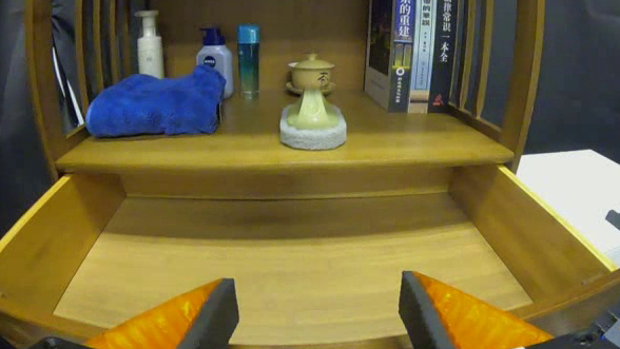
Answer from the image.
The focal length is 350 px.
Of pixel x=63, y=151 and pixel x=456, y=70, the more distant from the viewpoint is pixel x=456, y=70.
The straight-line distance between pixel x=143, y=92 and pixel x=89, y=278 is 10.7 inches.
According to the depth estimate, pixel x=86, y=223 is 13.8 inches from the camera.
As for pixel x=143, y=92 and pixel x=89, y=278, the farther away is pixel x=143, y=92.
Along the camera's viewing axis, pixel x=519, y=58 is 13.0 inches out.
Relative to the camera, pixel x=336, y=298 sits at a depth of 12.8 inches.
